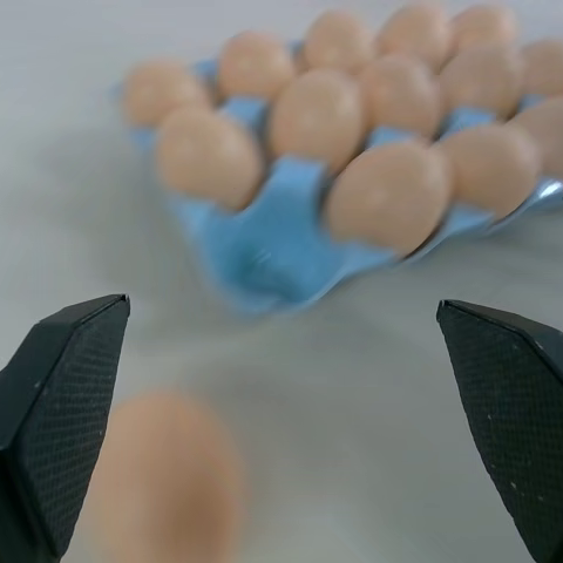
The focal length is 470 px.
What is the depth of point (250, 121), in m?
0.18
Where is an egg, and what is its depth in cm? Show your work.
Location: (386, 202)
Opposite edges: (335, 181), (447, 207)
Apparent size = √((447 − 335)² + (207 − 181)²) = 115 px
Actual size ≈ 3.8 cm
Distance from the camera = focal length × actual size ÷ apparent size = 470 × 3.8 ÷ 115 = 15.5 cm
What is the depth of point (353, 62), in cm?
21.8
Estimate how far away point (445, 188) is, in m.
0.15
